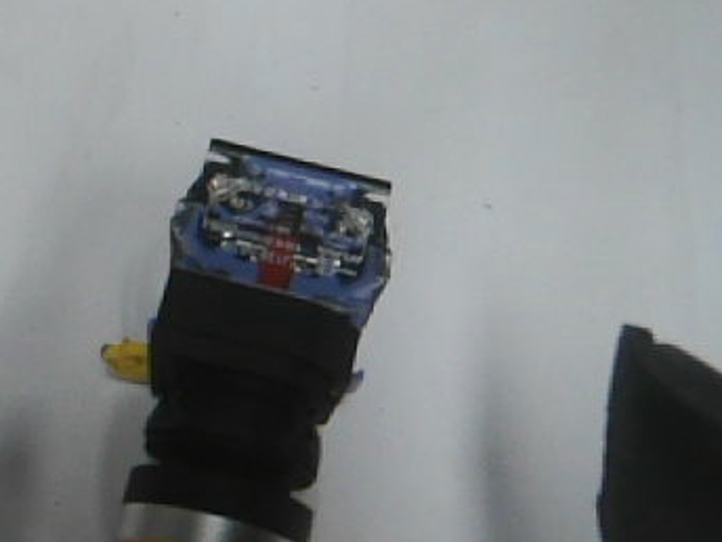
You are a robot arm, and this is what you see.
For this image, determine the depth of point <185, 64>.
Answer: approximately 211 mm
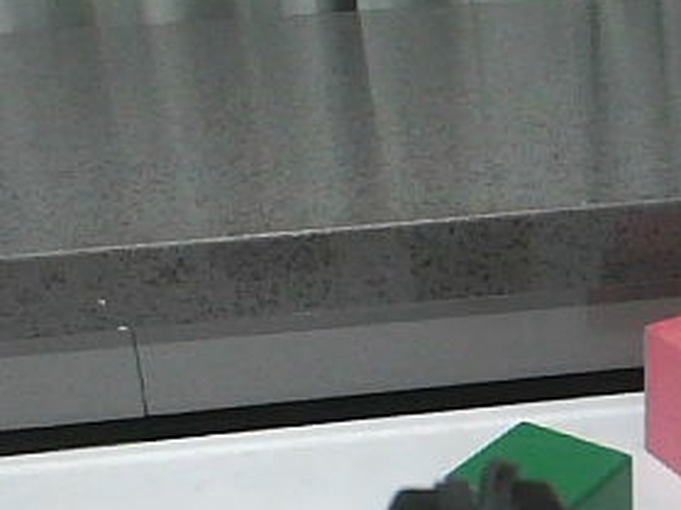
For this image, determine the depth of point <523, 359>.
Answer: approximately 569 mm
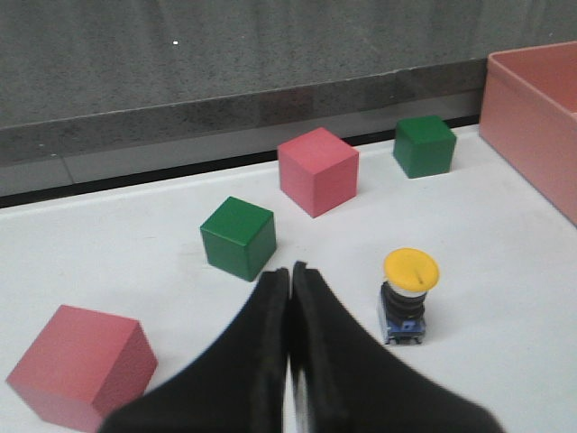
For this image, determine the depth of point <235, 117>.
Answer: approximately 479 mm
